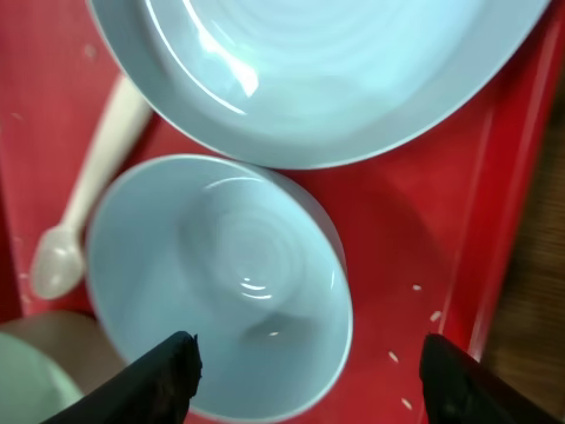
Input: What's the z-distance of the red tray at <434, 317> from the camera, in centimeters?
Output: 17.0 cm
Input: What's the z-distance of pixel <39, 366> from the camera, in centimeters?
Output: 24.1 cm
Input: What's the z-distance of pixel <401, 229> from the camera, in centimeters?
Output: 16.5 cm
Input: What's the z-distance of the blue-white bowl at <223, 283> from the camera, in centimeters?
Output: 20.0 cm
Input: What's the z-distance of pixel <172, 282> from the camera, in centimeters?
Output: 19.6 cm
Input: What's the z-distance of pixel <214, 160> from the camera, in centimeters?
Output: 15.4 cm
